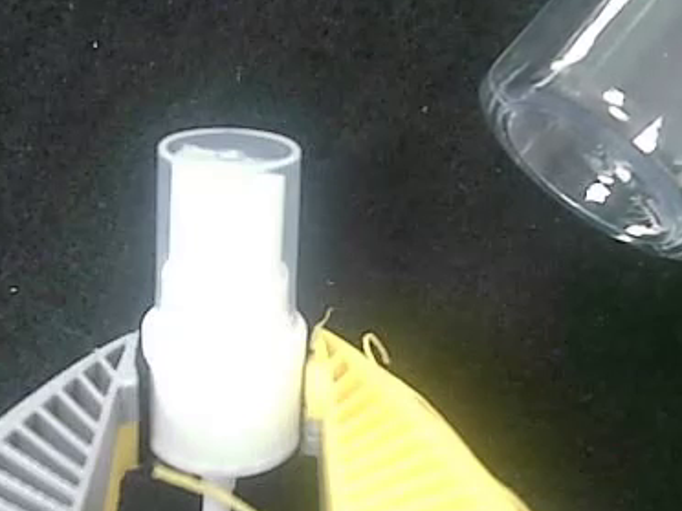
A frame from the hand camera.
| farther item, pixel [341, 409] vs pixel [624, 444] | Pixel [624, 444] |
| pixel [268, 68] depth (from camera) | 0.149 m |
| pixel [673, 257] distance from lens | 0.136 m |
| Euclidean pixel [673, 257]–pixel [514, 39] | 0.046 m |
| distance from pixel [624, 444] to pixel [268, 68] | 0.090 m |
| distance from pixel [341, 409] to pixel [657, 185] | 0.054 m |
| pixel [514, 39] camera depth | 0.150 m |
